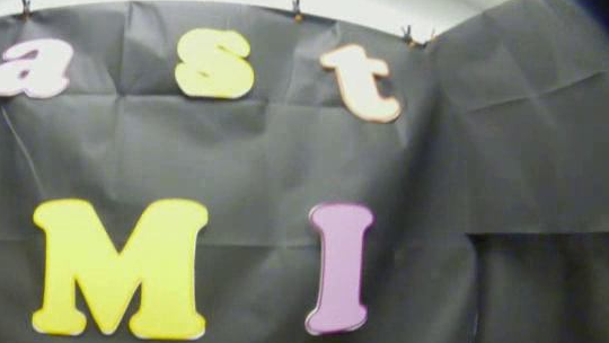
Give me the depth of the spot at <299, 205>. 0.789 m
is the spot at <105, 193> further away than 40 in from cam no
